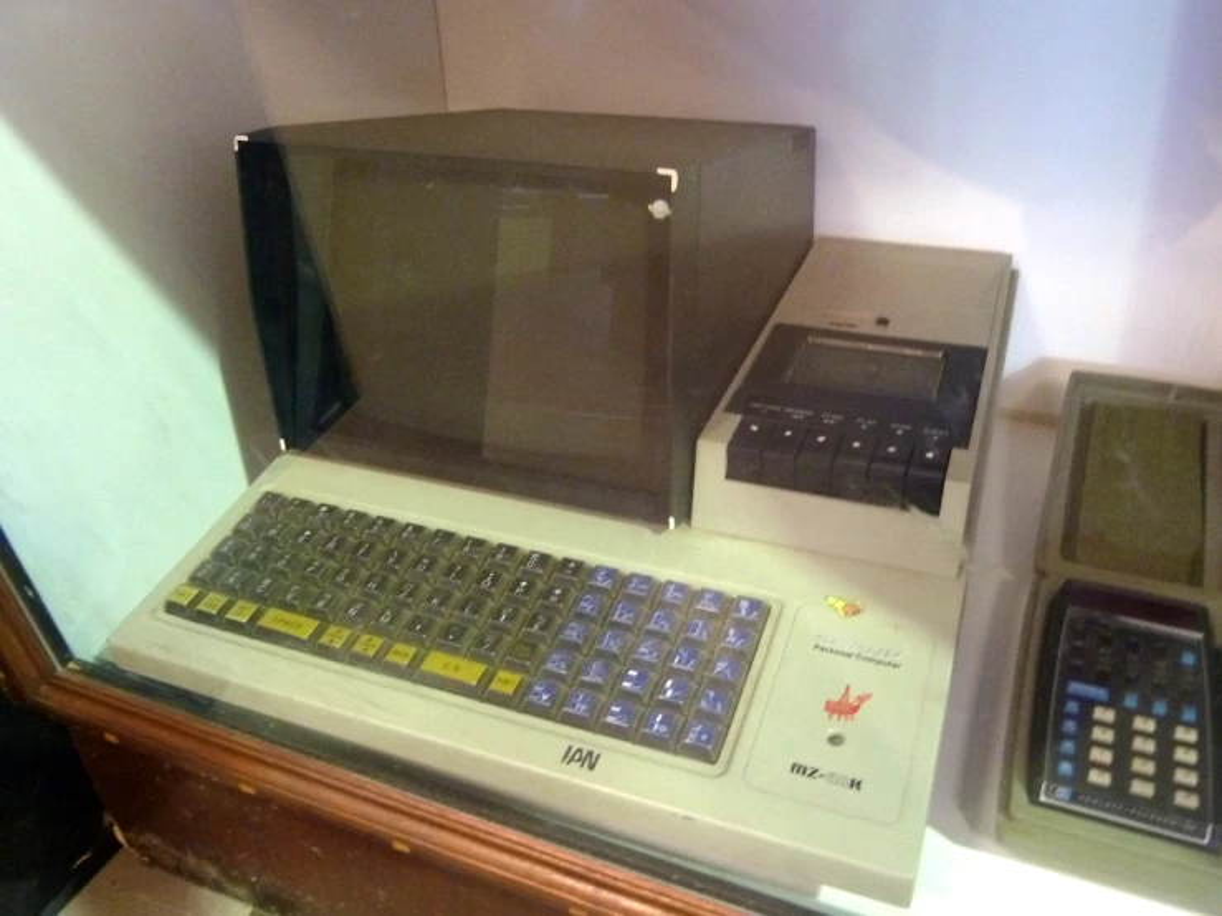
distance camera the computer keyboard
Reply in plain English.
I'd say 30.7 inches.
i need the depth for the dark screen glass
Reply in plain English.
33.7 inches.
Which is the far one, pixel (946, 508) or the beige plastic casing located at (910, 316)? Reply in plain English.
Farther: the beige plastic casing located at (910, 316)
How far from the camera would you say the vintage computer is? Reply in plain English.
Its depth is about 32.8 inches.
What is the depth value of pixel (667, 496)? Reply in plain English.
Estimated at 31.9 inches.
Compute the depth of pixel (520, 306) in camera coordinates. Reply in plain English.
Its depth is about 33.3 inches.
